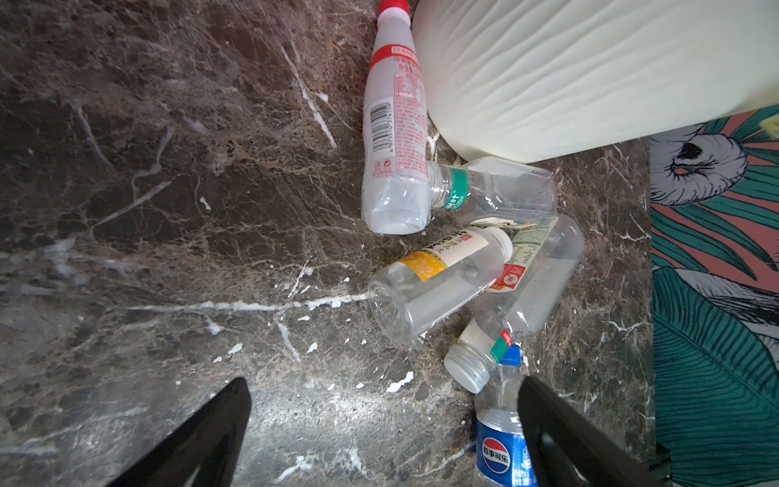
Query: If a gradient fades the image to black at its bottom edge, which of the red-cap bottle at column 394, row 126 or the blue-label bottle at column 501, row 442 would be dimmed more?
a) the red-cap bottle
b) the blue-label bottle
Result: b
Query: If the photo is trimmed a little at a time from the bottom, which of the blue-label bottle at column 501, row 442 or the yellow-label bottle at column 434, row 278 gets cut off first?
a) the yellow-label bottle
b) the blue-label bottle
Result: b
